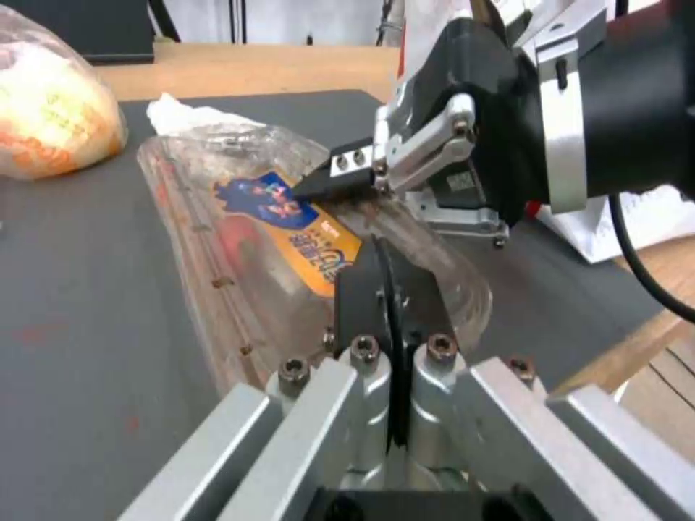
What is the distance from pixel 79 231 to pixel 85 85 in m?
0.094

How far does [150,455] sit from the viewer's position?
13.1cm

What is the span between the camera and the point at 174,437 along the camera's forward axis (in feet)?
0.449

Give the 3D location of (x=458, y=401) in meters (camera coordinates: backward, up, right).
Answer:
(-0.086, -0.026, 0.027)

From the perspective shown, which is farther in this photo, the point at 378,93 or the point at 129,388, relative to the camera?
the point at 378,93

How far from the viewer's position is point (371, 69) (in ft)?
2.041

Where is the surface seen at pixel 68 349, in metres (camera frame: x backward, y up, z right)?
(-0.162, -0.031, -0.130)

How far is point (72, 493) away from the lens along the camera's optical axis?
0.398 ft

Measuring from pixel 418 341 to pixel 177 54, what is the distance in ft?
1.952

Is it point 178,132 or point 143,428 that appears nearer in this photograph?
point 143,428

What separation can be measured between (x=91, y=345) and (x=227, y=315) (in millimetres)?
64

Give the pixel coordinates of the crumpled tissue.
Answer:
[182, 115]

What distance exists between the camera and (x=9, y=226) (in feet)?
0.677

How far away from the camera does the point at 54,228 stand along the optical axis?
0.698 ft

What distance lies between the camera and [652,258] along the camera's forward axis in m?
0.262

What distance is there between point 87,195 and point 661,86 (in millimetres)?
311

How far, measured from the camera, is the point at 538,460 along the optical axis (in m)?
0.064

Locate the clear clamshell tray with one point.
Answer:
(274, 217)

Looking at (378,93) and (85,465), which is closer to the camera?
(85,465)
